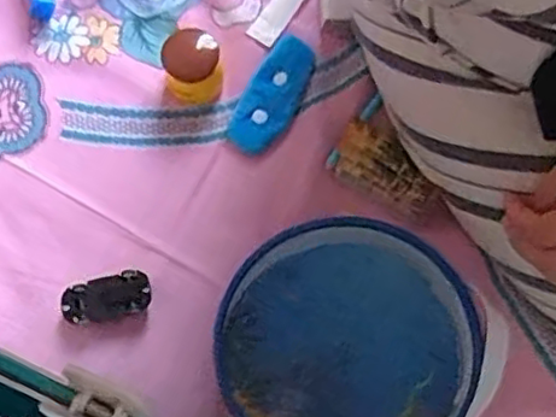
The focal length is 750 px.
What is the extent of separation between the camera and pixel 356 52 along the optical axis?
24.54 inches

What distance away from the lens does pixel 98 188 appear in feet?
1.998

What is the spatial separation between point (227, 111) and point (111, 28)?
0.128 metres

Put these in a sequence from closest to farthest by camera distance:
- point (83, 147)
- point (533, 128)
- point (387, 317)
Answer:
1. point (533, 128)
2. point (387, 317)
3. point (83, 147)

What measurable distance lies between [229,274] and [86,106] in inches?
7.49

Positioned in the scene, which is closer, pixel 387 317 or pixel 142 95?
pixel 387 317

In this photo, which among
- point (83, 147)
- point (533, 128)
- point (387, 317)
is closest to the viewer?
point (533, 128)

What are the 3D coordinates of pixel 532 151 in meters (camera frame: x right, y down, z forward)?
(0.164, -0.037, 0.491)

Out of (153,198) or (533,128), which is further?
(153,198)

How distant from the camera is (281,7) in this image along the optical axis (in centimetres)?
64.2

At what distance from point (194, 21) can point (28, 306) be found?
0.896ft

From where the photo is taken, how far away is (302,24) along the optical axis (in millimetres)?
636

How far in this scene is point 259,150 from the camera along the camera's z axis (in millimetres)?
607

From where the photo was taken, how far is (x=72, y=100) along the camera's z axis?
2.055ft

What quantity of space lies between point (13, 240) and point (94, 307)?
0.102m

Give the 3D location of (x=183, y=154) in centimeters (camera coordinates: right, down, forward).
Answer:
(-7.7, -4.3, 61.2)

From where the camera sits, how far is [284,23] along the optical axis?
63.6 centimetres

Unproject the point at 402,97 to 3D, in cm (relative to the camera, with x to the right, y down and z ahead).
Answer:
(9.5, -8.5, 58.3)

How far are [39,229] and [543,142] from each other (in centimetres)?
38.5

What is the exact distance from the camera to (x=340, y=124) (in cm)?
61.4

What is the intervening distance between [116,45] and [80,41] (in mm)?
31

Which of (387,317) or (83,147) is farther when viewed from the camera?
(83,147)

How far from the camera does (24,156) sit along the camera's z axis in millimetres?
617
